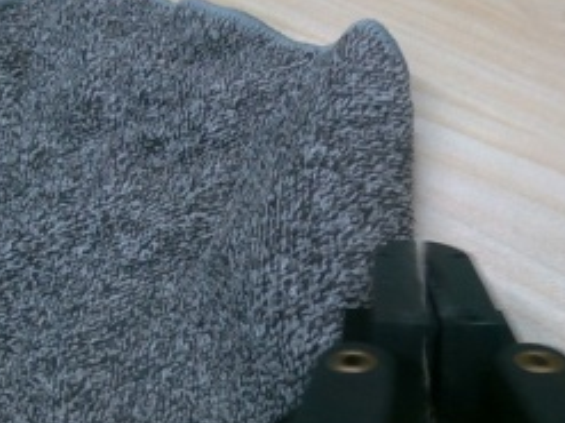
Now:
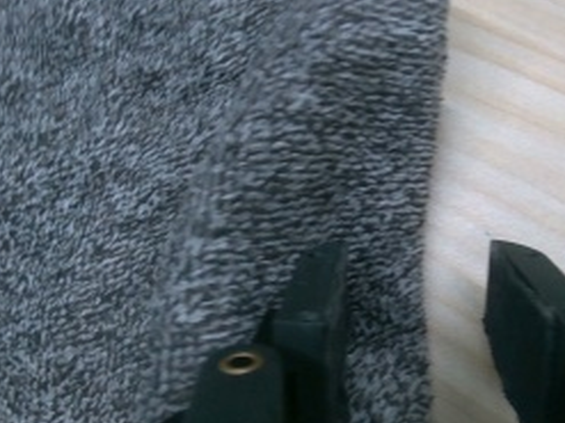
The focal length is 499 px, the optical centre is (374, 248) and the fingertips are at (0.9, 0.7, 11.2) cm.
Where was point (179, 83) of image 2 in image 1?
[177, 147]
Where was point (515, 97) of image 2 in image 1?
[458, 152]
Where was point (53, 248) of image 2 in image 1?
[69, 287]
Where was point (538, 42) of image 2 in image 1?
[478, 105]
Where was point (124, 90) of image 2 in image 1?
[130, 154]
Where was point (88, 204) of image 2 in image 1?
[98, 250]
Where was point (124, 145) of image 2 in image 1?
[130, 200]
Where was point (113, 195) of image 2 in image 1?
[120, 242]
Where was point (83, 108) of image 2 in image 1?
[96, 170]
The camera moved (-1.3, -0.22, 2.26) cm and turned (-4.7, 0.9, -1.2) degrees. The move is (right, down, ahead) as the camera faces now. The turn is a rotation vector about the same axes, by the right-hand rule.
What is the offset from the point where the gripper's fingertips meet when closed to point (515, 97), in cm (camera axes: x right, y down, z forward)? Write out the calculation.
Same point in image 1: (458, 152)
Lens distortion: small
With the camera's turn undone = (458, 152) rotated by (4.7, -0.9, 1.2) degrees = (454, 111)
Shift in x = 454 - 515 = -61 px
Pixels from centre = 454 - 374 = 80 px
Depth = (focal length × move right - pixels from centre × move ahead) / shift = (499 × (-1.3) - 80 × 2.26) / (-61) = (-648.7 - 180.8) / (-61) = -829.5 / (-61) = 13.6 cm
Right of the camera = (x - centre x) × depth / focal length = (515 - 374) × 13.6 / 499 = 3.8 cm
Down from the camera = (y - centre y) × depth / focal length = (97 - 248) × 13.6 / 499 = -4.1 cm
Offset = (right, down, depth) - fingertips = (3.8, -4.1, 13.6) - (0.9, 0.7, 11.2) = (2.9, -4.8, 2.4) cm
Would the fingertips close on that exact spot? no
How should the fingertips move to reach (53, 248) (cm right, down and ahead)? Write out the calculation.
Same point in image 1: (69, 287)
Lens distortion: small
With the camera's turn undone = (69, 287) rotated by (4.7, -0.9, 1.2) degrees = (59, 240)
Shift in y = 240 - 248 = -8 px, too small to triangulate
Estimated depth ≈ 11.3 cm
Right of the camera = (x - centre x) × depth / focal length = (53 - 374) × 11.3 / 499 = -7.3 cm
Down from the camera = (y - centre y) × depth / focal length = (248 - 248) × 11.3 / 499 = 0.0 cm
Offset = (right, down, depth) - fingertips = (-7.3, 0.0, 11.3) - (0.9, 0.7, 11.2) = (-8.2, -0.7, 0.1) cm
Would the fingertips close on that exact spot? no
